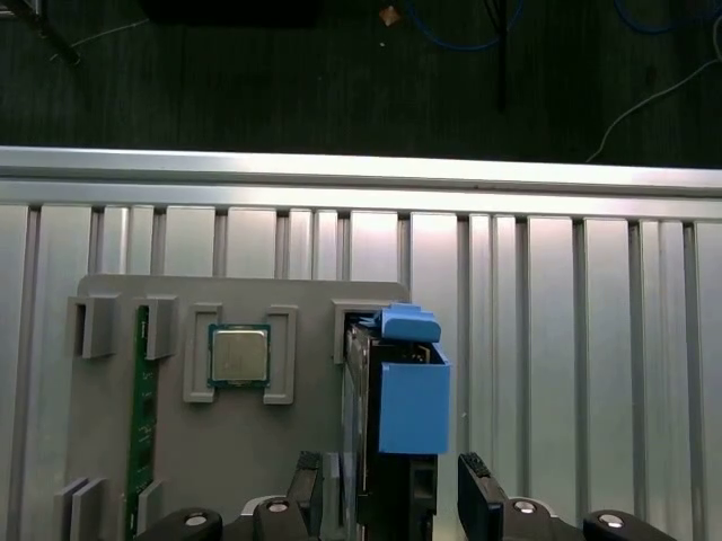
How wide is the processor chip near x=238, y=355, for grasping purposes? about 35 mm
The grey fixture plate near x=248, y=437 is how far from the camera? about 269 mm
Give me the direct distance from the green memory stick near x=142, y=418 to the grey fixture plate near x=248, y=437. about 61 mm
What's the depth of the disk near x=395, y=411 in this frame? about 128 mm
